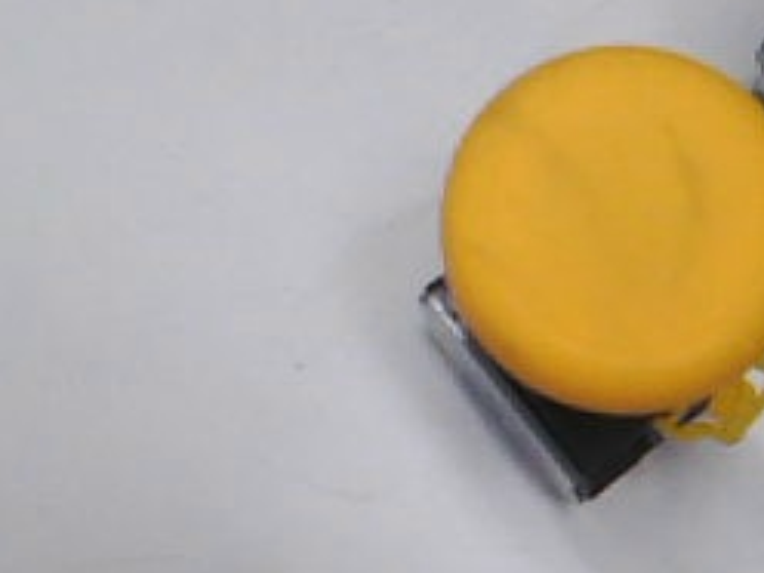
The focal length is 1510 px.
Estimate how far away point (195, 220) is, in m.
0.224
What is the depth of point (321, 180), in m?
0.227
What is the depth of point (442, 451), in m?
0.220
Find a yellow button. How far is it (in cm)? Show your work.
Location: (629, 201)
Opposite edges: (628, 47), (628, 414)
Span in pixels = 414 - 47 = 367 px
True span: about 3.8 cm
Distance = focal length * true span / span in pixels = 1510 * 3.8 / 367 = 15.6 cm
